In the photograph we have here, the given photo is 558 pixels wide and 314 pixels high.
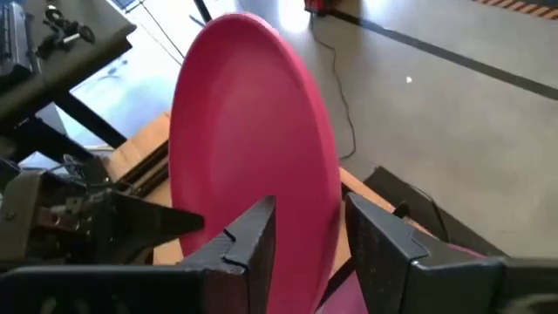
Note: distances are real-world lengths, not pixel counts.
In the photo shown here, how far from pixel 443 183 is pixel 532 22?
1252 mm

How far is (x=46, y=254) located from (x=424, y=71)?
1933 mm

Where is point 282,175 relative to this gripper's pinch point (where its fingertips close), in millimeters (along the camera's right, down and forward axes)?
(-11, -8, 48)

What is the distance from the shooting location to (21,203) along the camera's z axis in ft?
0.531

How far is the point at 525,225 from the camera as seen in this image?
116.0 centimetres

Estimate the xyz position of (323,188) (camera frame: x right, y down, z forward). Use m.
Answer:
(0.014, 0.011, 0.101)

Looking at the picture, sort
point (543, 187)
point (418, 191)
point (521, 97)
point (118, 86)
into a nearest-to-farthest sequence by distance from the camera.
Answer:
point (418, 191), point (543, 187), point (521, 97), point (118, 86)

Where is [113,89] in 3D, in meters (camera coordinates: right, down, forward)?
(-1.491, -0.598, 2.456)

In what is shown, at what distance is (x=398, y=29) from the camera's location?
77.31 inches

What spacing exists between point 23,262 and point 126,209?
0.084m

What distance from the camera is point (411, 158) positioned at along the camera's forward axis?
144.5 centimetres

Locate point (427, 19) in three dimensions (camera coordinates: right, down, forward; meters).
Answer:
(0.993, -0.955, 1.938)

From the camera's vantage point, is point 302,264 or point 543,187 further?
point 543,187

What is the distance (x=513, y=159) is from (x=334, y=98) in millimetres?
973

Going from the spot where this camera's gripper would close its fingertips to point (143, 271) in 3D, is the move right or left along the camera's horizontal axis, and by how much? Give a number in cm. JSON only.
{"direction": "left", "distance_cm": 2.8}

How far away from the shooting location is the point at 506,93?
1497mm

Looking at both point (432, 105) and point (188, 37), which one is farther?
point (188, 37)

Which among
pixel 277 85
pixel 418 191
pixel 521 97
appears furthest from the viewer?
pixel 521 97

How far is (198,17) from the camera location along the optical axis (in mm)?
2728

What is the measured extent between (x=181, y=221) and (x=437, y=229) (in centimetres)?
71.0

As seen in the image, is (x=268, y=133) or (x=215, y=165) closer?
(x=268, y=133)

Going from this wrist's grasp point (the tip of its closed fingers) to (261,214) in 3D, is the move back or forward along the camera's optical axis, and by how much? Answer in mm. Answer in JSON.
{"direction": "back", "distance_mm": 25}

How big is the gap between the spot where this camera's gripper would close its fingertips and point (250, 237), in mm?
44

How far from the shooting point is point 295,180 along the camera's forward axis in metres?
0.147

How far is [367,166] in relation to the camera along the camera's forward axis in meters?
1.484

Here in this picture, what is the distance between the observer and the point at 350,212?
95 millimetres

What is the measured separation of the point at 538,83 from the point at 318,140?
1956 mm
